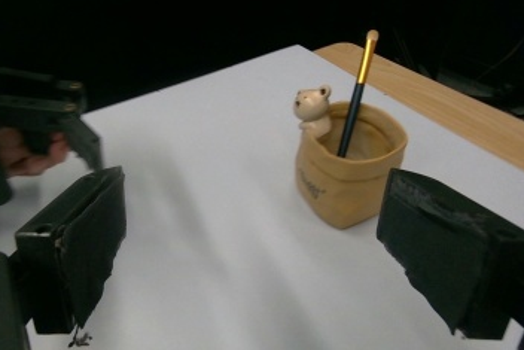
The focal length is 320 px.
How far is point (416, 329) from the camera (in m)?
0.207
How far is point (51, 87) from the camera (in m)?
0.216
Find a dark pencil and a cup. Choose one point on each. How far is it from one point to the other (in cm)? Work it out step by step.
Dark pencil: pixel (353, 102), depth ≈ 25.4 cm
Cup: pixel (341, 182), depth ≈ 23.4 cm
Gap in the image plane ≈ 6.5 cm
Depth gap = 25.4 - 23.4 = 2.0 cm
Distance = sqrt(gap in the image plane^2 + depth gap^2) = sqrt(6.5^2 + 2.0^2) = 6.8 cm
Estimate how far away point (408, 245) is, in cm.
8.2
